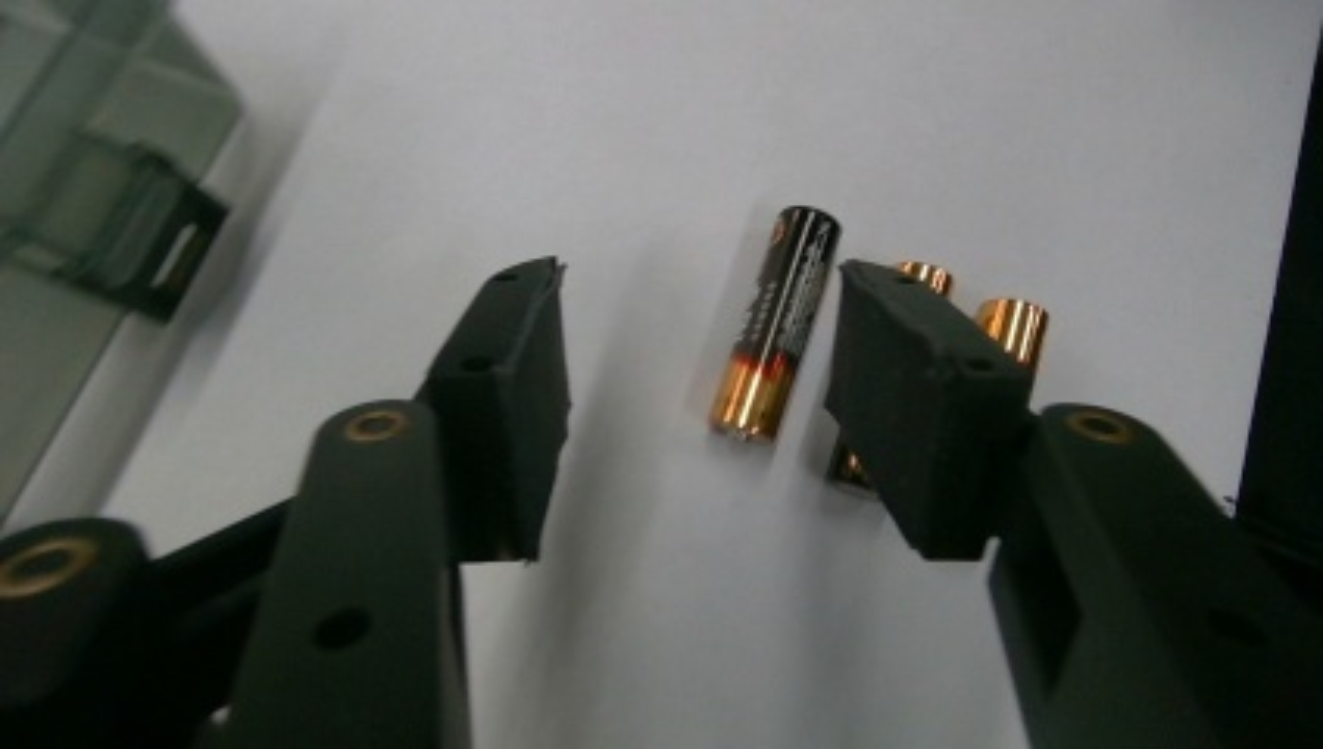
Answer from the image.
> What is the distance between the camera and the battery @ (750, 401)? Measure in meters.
0.135 m.
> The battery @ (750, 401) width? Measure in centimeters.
1.3 cm.
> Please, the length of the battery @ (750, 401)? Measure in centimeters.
5.0 cm.
